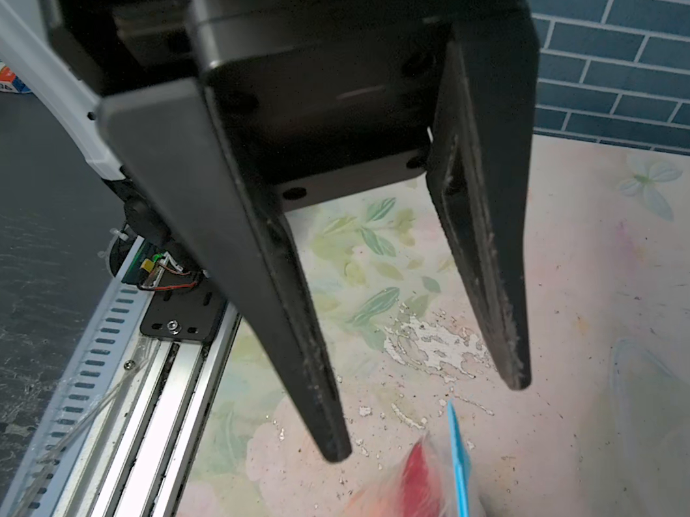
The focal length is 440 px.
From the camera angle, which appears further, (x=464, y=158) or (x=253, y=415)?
(x=253, y=415)

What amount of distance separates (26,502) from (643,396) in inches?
22.63

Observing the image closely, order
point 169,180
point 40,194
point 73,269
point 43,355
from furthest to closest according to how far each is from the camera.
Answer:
point 40,194 > point 73,269 > point 43,355 > point 169,180

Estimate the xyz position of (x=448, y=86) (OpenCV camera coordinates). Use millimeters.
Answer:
(25, -38, 105)

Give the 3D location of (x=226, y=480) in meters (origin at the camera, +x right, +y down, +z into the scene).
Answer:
(-0.102, 0.190, 0.422)

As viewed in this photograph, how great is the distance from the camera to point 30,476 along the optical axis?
1.474 feet

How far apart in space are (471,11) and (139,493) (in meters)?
0.462

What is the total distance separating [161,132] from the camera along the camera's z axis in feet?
0.315

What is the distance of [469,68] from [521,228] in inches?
1.36

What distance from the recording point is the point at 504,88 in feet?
0.313

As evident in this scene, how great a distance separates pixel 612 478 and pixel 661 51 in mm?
514

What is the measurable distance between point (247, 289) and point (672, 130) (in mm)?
748

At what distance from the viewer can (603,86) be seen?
1.918ft

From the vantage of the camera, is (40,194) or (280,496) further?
(40,194)

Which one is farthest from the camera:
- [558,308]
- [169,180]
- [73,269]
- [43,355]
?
[73,269]

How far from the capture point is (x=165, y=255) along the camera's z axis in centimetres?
55.6

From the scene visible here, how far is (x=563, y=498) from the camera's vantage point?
1.186ft

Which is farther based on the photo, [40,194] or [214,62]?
[40,194]

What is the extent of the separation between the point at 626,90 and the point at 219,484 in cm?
68.2

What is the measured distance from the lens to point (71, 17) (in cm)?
10.5

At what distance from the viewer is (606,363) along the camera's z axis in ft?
1.386

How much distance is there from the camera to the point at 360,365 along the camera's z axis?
462 millimetres

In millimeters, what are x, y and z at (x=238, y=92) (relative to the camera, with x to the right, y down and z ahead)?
(-20, -32, 105)
